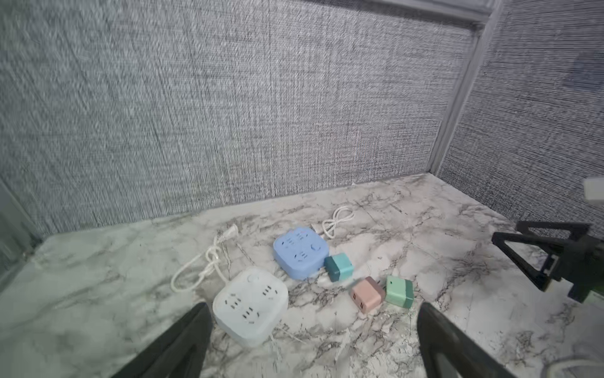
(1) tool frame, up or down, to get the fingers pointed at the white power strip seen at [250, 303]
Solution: Down.
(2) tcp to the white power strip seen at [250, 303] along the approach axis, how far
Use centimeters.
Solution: About 16.0 centimeters.
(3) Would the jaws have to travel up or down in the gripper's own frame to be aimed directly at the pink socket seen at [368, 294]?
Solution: Down.
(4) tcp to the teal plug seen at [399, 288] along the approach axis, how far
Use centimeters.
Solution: About 19.9 centimeters.
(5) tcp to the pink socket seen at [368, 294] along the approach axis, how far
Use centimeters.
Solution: About 18.5 centimeters.
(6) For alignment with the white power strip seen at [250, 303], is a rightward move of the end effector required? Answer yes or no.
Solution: No.
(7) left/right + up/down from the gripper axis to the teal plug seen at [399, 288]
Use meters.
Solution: 0.158 meters to the right and 0.216 meters down.
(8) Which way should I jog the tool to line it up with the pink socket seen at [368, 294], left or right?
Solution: Right.
